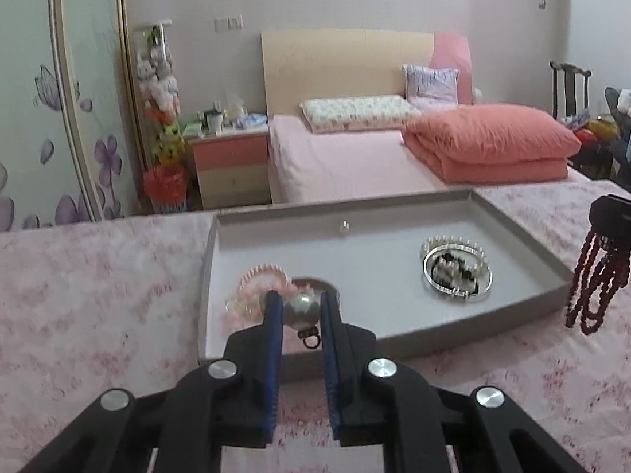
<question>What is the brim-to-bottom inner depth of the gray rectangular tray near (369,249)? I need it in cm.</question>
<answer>3.1 cm</answer>
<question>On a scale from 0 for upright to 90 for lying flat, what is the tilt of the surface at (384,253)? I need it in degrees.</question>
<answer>89°</answer>
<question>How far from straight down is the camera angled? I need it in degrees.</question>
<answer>59°</answer>
